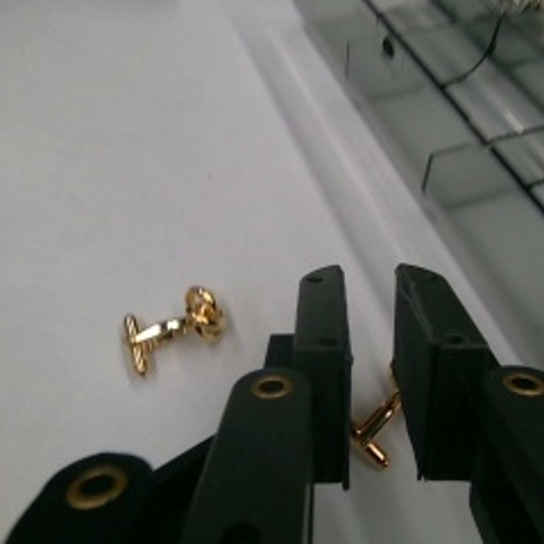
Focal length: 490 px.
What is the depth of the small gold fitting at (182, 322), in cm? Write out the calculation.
Physical size ≈ 2.4 cm
Edges: (130, 347), (218, 306)
Size in the image = √((218 - 130)² + (347 - 306)²) = 97 px
Depth = focal length · physical size / size in the image = 490 · 2.4 / 97 = 12.1 cm
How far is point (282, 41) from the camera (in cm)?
21.1
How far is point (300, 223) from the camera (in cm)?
15.3
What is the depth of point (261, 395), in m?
0.065
